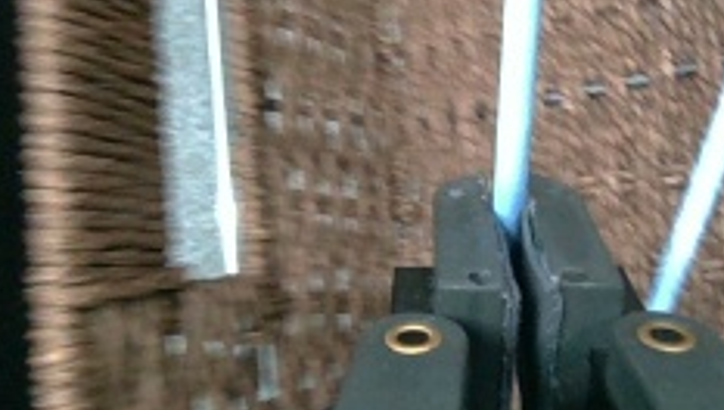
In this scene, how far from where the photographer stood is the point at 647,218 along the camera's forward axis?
20.2 cm

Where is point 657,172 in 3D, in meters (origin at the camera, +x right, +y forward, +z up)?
(0.092, 0.201, 0.010)

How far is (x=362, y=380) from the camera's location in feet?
0.220

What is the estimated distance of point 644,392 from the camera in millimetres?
62

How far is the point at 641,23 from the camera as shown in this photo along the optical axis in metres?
0.203

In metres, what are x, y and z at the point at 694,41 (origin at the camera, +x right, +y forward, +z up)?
(0.101, 0.195, 0.050)

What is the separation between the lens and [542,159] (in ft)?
0.719

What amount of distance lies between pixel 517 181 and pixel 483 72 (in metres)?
0.141

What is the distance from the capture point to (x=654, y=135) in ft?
0.660

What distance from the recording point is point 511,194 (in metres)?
0.097

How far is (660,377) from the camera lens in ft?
0.206

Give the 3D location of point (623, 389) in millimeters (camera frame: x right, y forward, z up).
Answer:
(26, 66, -19)

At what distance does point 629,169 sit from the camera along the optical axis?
20.5 cm
